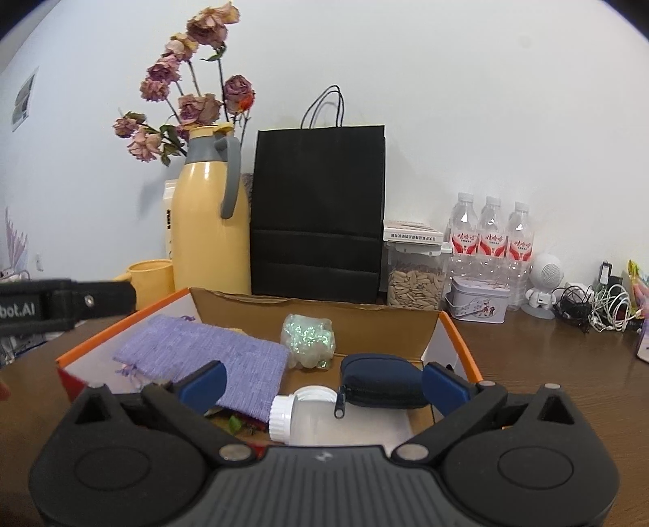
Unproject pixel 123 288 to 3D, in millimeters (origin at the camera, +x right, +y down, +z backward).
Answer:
(-108, -2, -135)

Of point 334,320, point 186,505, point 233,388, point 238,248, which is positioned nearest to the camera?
point 186,505

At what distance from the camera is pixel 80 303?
110 millimetres

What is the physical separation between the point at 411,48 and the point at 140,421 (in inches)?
29.41

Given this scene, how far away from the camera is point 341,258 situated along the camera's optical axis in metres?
0.543

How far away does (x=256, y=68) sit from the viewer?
56.9 cm

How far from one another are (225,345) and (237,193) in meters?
0.249

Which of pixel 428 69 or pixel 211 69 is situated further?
pixel 211 69

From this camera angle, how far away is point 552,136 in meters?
0.460

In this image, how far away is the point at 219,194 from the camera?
0.429m

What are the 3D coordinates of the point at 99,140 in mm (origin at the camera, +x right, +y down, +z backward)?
(-792, -534, -729)

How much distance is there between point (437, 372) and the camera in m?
0.117

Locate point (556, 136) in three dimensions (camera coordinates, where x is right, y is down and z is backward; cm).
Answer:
(51.6, -34.9, -45.7)

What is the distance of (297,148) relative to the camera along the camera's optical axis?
51.9cm

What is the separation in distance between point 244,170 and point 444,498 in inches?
28.48

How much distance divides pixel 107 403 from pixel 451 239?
0.589 meters

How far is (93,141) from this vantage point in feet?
2.412

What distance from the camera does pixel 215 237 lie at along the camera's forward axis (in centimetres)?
44.4

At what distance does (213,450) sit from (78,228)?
1260 mm

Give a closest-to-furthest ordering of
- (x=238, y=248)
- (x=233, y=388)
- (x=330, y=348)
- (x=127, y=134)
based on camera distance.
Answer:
(x=233, y=388), (x=330, y=348), (x=238, y=248), (x=127, y=134)

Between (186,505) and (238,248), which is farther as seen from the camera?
(238,248)

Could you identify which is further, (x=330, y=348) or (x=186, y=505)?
(x=330, y=348)

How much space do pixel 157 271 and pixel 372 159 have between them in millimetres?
418
